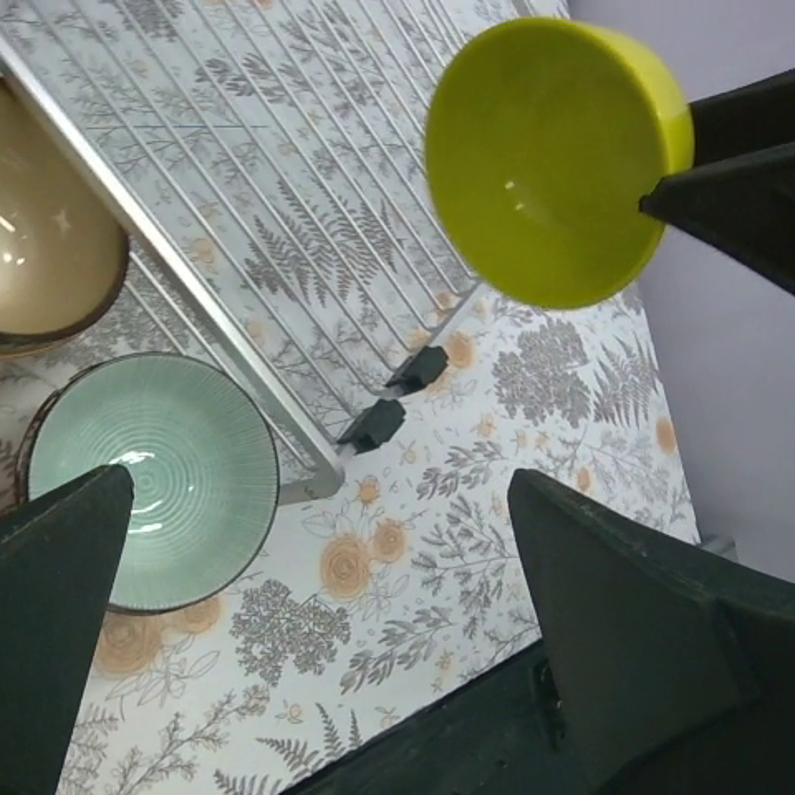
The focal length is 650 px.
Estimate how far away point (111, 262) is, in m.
0.285
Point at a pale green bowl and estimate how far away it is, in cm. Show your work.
Pixel: (163, 414)
Edge pixels: (82, 373), (236, 576)
Apparent size = √((236 - 82)² + (576 - 373)²) = 255 px
Real size ≈ 11.2 cm
Distance = focal length × real size / apparent size = 650 × 11.2 / 255 = 28.5 cm
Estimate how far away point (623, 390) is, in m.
0.669
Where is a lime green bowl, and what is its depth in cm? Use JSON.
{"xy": [557, 123], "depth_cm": 27.3}
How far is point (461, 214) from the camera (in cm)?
29.4
